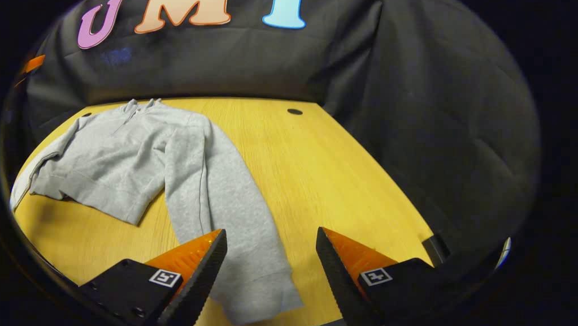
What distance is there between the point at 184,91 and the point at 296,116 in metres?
0.453

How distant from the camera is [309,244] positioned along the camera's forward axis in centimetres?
22.0

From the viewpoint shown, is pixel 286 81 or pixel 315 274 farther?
pixel 286 81

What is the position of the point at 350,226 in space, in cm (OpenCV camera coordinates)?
(9.7, 11.0, 25.5)

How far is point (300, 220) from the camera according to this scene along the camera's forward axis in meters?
0.250

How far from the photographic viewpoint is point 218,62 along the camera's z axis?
0.532 metres

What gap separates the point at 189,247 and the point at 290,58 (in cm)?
71.8

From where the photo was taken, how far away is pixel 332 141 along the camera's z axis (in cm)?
47.1

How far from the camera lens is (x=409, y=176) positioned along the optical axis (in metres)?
0.622

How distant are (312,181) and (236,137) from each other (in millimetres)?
207

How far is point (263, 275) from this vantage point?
0.547 feet

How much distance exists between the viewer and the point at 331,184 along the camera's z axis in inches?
12.83

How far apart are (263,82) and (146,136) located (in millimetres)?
491

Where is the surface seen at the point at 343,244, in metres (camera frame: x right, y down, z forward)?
(0.039, 0.065, 0.113)

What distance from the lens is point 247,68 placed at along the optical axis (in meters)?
0.577

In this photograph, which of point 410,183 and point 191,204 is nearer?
point 191,204

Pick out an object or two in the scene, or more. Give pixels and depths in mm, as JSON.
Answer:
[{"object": "yellow wooden table", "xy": [317, 174], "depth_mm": 344}]

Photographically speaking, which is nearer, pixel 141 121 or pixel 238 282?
pixel 238 282
